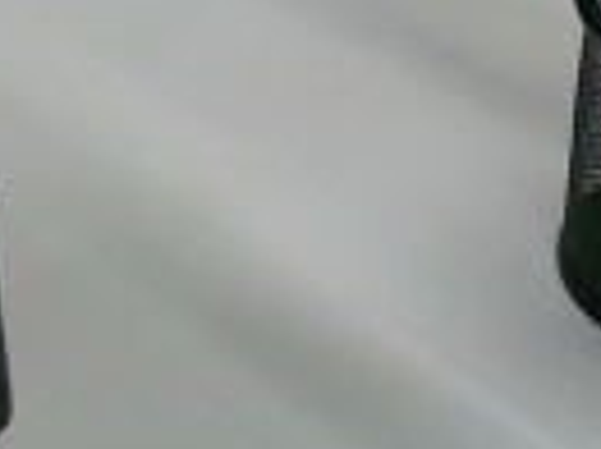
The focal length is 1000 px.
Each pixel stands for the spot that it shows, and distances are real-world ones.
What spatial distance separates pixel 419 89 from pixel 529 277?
0.365 ft

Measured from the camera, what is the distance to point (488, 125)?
37.2 centimetres

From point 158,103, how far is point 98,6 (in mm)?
87

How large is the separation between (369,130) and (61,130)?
117 mm

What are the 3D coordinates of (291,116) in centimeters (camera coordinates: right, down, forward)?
(-0.3, -4.2, 38.4)

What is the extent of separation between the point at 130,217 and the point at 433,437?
13.5 centimetres

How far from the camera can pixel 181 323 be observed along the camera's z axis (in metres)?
0.31

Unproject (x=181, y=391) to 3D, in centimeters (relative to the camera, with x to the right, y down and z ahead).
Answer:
(-3.3, 4.7, 28.9)

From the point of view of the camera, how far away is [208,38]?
43.0 centimetres

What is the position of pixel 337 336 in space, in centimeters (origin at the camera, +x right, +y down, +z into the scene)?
(1.2, 3.3, 29.9)

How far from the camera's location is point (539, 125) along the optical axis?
370 millimetres

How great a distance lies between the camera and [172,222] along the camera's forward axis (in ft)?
1.13

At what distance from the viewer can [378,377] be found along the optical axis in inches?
11.25

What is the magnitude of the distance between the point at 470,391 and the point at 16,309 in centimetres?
14.2

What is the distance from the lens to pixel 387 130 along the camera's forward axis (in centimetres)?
37.3

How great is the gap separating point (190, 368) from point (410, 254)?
0.261 ft

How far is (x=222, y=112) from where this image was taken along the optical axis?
38.9 centimetres

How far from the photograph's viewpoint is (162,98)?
399 mm
